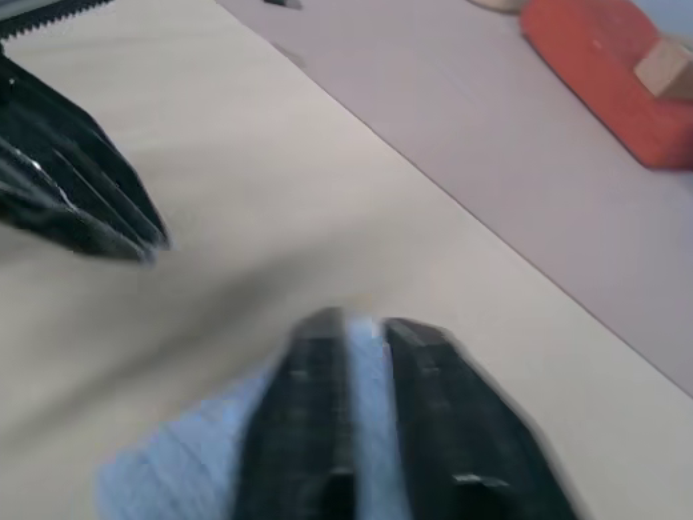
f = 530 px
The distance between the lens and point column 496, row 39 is 19.5in.
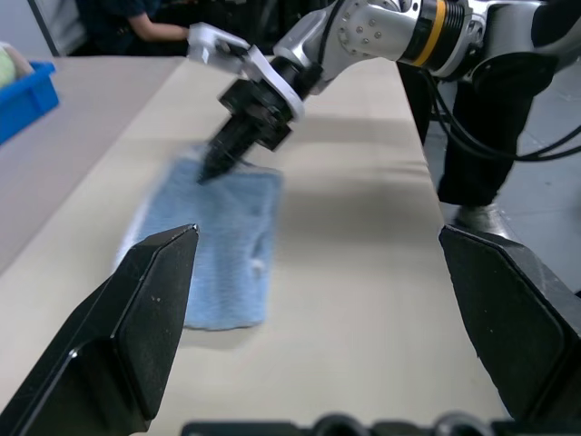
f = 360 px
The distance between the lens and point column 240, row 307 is 10.4in.
